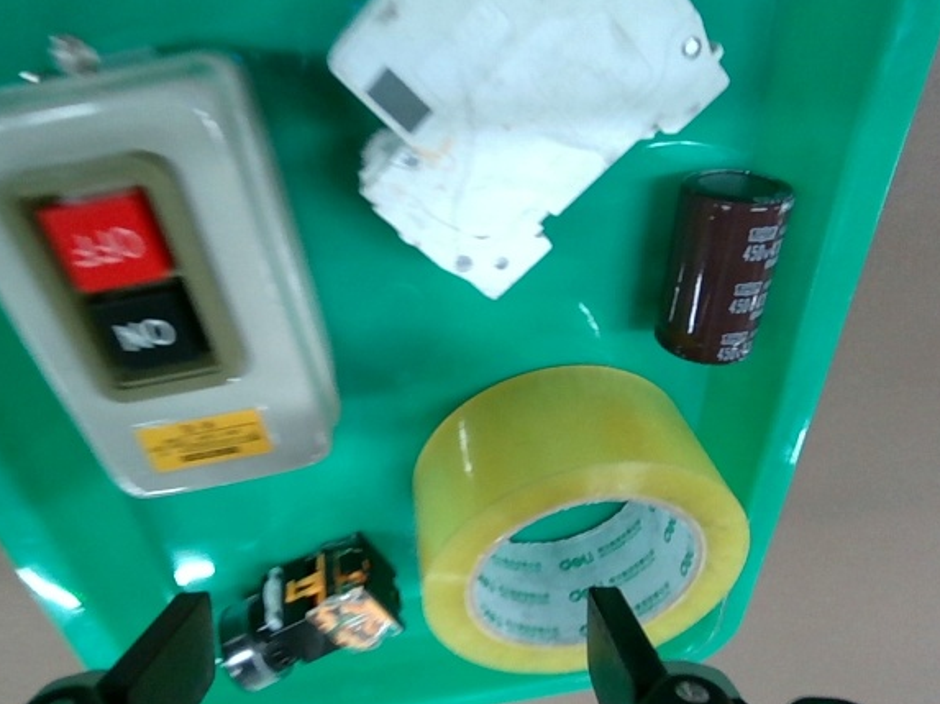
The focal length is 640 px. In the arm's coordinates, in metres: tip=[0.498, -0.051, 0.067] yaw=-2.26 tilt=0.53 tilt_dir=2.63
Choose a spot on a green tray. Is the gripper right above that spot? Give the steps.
Green tray: pixel (829, 50)
Spot straight below the gripper: (391, 421)
Gap right in the picture ≈ 0.114 m
Gap up in the picture ≈ 0.118 m
Picture right, in the arm's axes = (cos(yaw), sin(yaw)) = (cos(-2.26), sin(-2.26)) = (-0.636, -0.772)
Picture up, in the arm's axes = (-sin(yaw), cos(yaw)) = (0.772, -0.636)
Move = gap right * picture right + gap up * picture up = 0.114 * (-0.636, -0.772) + 0.118 * (0.772, -0.636) = (0.019, -0.163) m
Target = tip + move = (0.498, -0.051) + (0.019, -0.163) = (0.517, -0.214) m
Length of the move = sqrt(0.019^2 + (-0.163)^2) = 0.164 m
Lined up (within 0.02 m)? 0.164 >= 0.02, so no
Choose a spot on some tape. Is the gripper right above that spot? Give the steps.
Tape: pixel (566, 481)
Spot straight below the gripper: (391, 421)
Gap right in the picture ≈ 0.049 m
Gap up in the picture ≈ 0.010 m, after correcting for the viewing angle (in raw pixels, the point is below the landing spot)
Picture right, in the arm's axes = (cos(yaw), sin(yaw)) = (cos(-2.26), sin(-2.26)) = (-0.636, -0.772)
Picture up, in the arm's axes = (-sin(yaw), cos(yaw)) = (0.772, -0.636)
Move = gap right * picture right + gap up * picture up = 0.049 * (-0.636, -0.772) + 0.010 * (0.772, -0.636) = (-0.023, -0.044) m
Target = tip + move = (0.498, -0.051) + (-0.023, -0.044) = (0.475, -0.095) m
Length of the move = sqrt((-0.023)^2 + (-0.044)^2) = 0.050 m
Lined up (within 0.02 m)? 0.050 >= 0.02, so no
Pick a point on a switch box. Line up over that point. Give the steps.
Switch box: pixel (115, 205)
Spot straight below the gripper: (391, 421)
Gap right in the picture ≈ -0.049 m
Gap up in the picture ≈ 0.101 m
Picture right, in the arm's axes = (cos(yaw), sin(yaw)) = (cos(-2.26), sin(-2.26)) = (-0.636, -0.772)
Picture up, in the arm's axes = (-sin(yaw), cos(yaw)) = (0.772, -0.636)
Move = gap right * picture right + gap up * picture up = -0.049 * (-0.636, -0.772) + 0.101 * (0.772, -0.636) = (0.109, -0.026) m
Target = tip + move = (0.498, -0.051) + (0.109, -0.026) = (0.607, -0.077) m
Length of the move = sqrt(0.109^2 + (-0.026)^2) = 0.112 m
Already lined up (within 0.02 m)? 0.112 >= 0.02, so no
